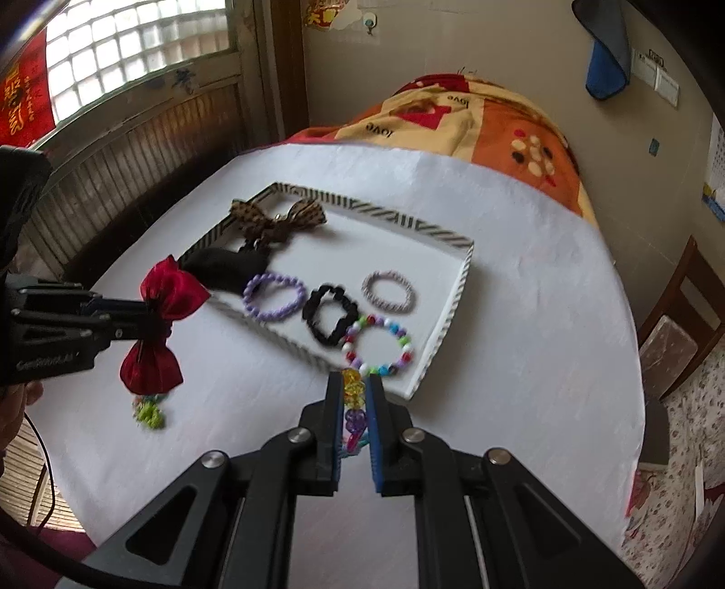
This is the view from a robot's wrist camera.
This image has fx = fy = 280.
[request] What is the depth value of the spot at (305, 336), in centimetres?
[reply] 28.1cm.
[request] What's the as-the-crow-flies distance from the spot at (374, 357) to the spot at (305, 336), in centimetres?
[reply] 7.3cm.
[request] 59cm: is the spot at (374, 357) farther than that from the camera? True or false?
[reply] False.
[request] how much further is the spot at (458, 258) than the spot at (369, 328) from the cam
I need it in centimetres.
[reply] 6.1cm.
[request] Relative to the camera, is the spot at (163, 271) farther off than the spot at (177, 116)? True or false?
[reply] False.
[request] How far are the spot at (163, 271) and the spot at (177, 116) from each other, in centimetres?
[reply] 54.9cm.
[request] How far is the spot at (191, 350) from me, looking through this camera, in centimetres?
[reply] 27.1cm.
